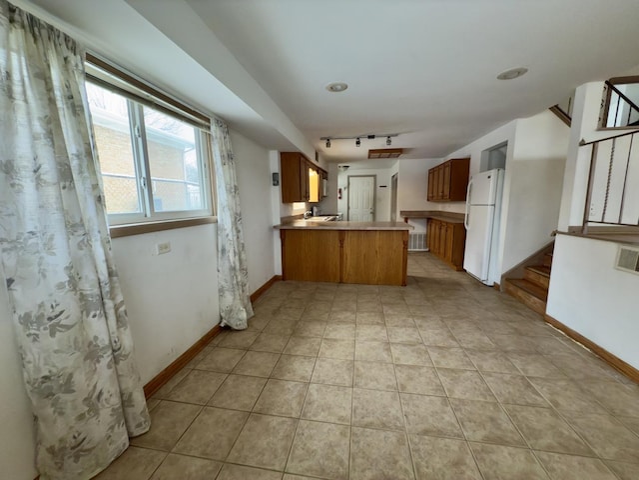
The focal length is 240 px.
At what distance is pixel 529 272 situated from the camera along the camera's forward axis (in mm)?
3266

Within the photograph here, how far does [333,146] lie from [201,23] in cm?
351

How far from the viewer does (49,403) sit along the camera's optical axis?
101cm

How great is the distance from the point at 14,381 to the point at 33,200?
2.47ft

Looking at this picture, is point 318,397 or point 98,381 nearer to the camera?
point 98,381

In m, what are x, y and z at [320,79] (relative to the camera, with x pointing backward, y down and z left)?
(-2.14, -1.44, -0.01)

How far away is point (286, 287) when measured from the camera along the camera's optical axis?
3689 mm

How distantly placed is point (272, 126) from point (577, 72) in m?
2.74

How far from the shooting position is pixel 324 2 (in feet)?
4.30

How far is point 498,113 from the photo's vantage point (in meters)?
2.94

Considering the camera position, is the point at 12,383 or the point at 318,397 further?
the point at 318,397

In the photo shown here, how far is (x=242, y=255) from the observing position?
2590 millimetres

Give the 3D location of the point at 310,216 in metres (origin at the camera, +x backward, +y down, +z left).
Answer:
(-6.27, -0.62, 0.25)

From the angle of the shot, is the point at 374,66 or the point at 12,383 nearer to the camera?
the point at 12,383

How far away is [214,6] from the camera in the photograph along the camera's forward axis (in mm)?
1339

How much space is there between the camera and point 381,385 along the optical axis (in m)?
1.69

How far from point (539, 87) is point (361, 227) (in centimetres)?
233

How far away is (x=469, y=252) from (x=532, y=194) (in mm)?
1233

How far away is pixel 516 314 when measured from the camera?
2.71 metres

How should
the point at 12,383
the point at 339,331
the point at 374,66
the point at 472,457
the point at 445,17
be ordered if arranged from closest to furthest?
the point at 12,383 < the point at 472,457 < the point at 445,17 < the point at 374,66 < the point at 339,331

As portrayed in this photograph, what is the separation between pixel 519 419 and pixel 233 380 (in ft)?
6.09

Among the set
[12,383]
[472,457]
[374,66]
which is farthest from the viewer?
[374,66]

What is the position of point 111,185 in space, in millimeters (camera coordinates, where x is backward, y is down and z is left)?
(-1449, -331, 1266)
